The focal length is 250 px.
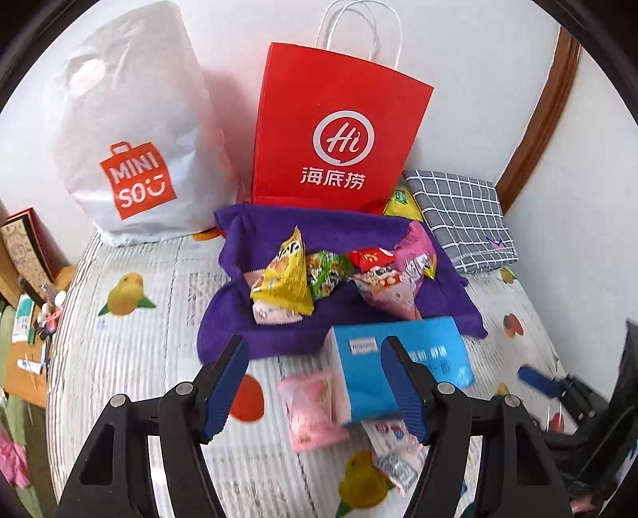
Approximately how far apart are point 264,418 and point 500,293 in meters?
0.487

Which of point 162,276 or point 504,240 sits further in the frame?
point 504,240

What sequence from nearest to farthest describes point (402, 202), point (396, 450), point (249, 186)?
point (396, 450), point (249, 186), point (402, 202)

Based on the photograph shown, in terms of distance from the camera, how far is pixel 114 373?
0.180 meters

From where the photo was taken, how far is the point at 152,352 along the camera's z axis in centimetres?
21.1

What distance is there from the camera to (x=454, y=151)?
44.3 centimetres

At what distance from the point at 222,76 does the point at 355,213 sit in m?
0.309

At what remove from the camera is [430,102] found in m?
0.344

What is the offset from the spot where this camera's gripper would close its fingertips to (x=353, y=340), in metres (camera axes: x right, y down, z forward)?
(0.036, 0.021, 0.079)

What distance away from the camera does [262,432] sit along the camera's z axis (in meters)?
0.190

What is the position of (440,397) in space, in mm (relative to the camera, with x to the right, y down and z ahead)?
(43, 40, 67)

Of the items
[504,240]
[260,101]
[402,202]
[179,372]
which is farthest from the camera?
[504,240]

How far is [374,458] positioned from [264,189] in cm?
35.4

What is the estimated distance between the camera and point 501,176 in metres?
0.519

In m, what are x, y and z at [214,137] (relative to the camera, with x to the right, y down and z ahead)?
(-0.122, -0.170, 0.248)

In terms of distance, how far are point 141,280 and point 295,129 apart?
27.3cm

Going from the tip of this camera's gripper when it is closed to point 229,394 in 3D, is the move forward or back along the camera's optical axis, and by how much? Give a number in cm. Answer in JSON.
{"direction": "back", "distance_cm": 4.6}

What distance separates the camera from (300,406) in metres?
0.197

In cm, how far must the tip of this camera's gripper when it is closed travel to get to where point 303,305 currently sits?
13.0

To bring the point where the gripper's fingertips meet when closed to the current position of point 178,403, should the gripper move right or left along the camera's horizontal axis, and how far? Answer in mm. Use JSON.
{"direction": "left", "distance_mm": 44}

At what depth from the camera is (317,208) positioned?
36.6 centimetres

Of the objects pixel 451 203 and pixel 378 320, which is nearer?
pixel 378 320

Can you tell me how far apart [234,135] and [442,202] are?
1.364ft

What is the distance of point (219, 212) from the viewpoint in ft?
1.011

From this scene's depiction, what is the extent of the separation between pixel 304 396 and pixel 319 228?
25.1 cm

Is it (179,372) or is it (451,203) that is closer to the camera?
(179,372)

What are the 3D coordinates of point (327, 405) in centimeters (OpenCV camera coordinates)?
(1.2, 11.0, 18.9)
